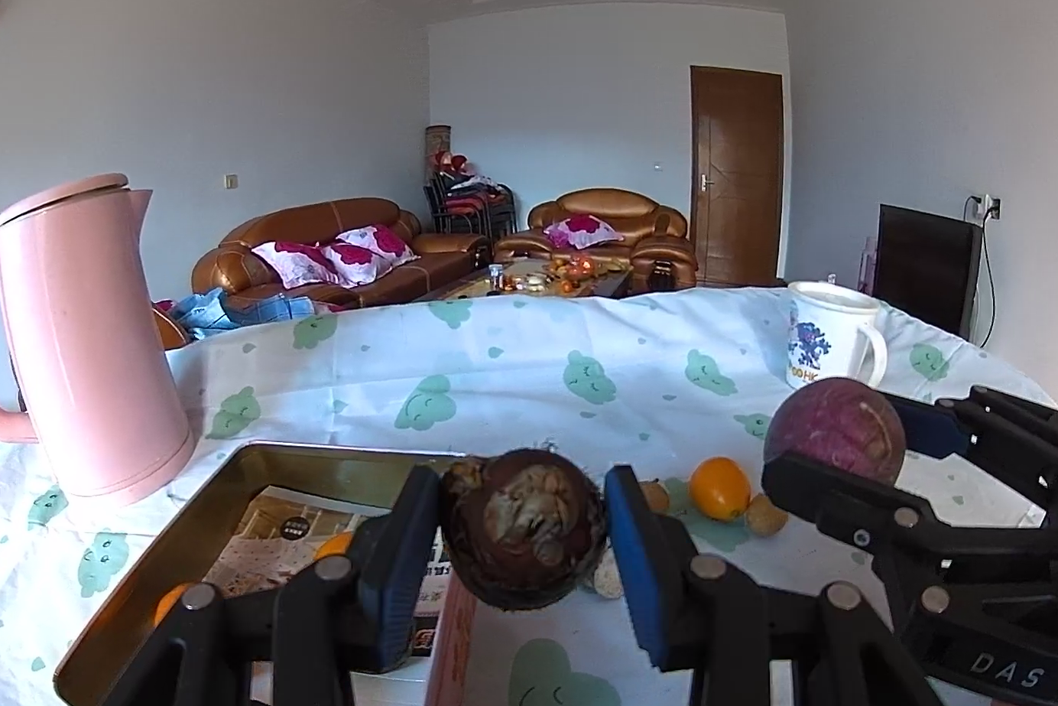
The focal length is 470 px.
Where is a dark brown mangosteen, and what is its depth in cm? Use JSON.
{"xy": [525, 533], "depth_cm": 10.0}
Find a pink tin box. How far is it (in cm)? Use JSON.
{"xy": [174, 564], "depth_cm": 16.8}
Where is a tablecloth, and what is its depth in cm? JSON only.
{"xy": [504, 373], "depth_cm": 41.3}
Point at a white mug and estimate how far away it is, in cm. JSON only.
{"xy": [828, 345], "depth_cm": 35.7}
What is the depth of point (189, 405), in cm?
35.0
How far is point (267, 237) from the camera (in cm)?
236.8
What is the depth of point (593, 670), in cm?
16.1
